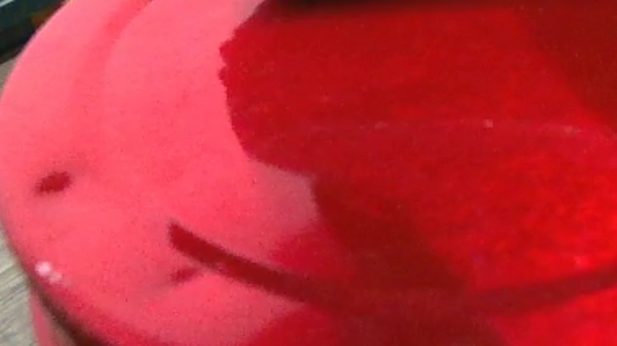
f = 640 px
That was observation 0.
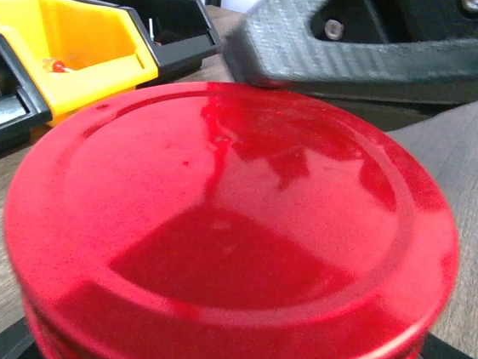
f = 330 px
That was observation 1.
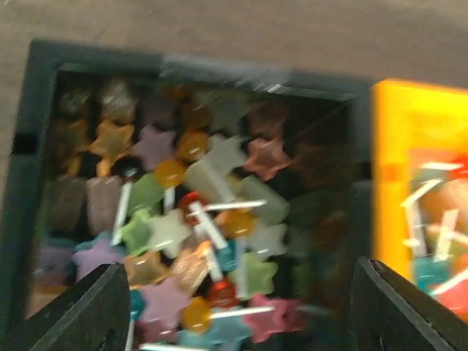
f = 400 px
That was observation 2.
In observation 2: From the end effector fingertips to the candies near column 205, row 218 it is 0.102 m.
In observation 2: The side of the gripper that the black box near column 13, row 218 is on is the left.
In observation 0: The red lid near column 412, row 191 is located 0.058 m from the end effector's fingertips.
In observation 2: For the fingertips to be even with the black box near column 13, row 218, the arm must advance 0.028 m.
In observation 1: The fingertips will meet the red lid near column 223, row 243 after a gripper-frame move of 0.002 m to the right, 0.042 m up and 0.031 m back.
